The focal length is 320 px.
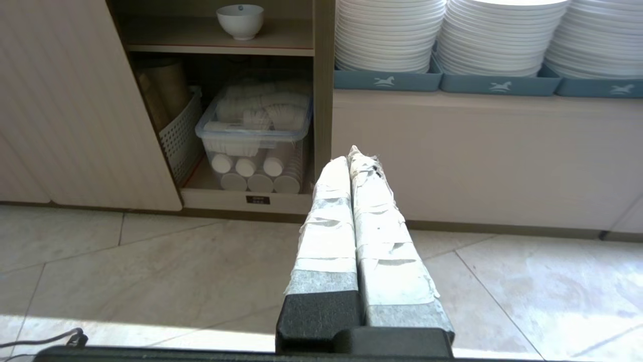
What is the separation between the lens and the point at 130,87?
0.731 meters

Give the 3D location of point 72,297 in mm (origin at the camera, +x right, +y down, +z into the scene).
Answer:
(-649, 295, 828)

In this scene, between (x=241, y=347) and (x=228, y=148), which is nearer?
(x=241, y=347)

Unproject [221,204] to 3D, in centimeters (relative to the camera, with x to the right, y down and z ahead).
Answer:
(-31.0, 6.6, 98.9)

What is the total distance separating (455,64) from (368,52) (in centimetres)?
21.5

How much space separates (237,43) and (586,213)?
106.3 cm

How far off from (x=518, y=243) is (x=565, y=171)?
254 millimetres

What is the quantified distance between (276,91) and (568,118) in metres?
0.811

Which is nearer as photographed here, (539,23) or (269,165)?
(539,23)

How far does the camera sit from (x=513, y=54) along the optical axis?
71.2 cm

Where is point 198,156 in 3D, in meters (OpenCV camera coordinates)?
(-0.438, -0.095, 1.136)

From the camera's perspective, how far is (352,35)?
2.409 feet

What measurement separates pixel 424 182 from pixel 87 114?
87.3 cm

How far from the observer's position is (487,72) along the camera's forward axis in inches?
29.16

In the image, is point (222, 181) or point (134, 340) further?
point (222, 181)

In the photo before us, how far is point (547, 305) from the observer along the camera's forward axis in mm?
818

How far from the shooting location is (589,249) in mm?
949

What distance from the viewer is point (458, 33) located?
0.734 meters

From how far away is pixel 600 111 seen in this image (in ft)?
2.373

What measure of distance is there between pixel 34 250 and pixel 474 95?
4.183ft

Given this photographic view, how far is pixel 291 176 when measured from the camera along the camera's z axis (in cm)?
94.3
